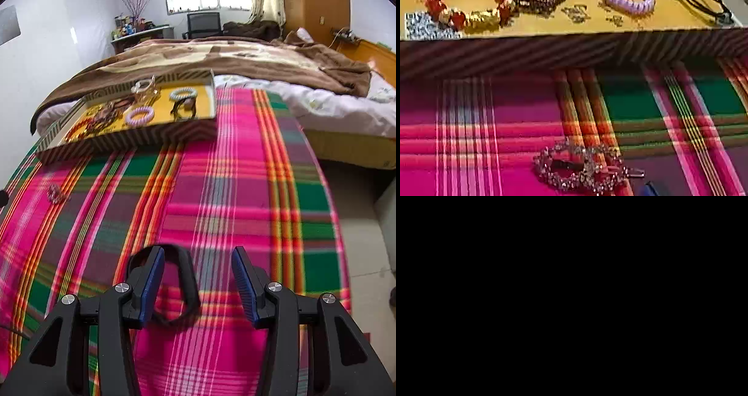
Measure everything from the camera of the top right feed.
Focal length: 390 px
Query: Work out which of the sparkly hair clip located at (582, 168) and the striped tray located at (573, 54) is closer to the camera.
(A) the sparkly hair clip
(B) the striped tray
Result: A
Query: how wide is the sparkly hair clip located at (582, 168), more than 40 mm?
(A) No
(B) Yes
Result: A
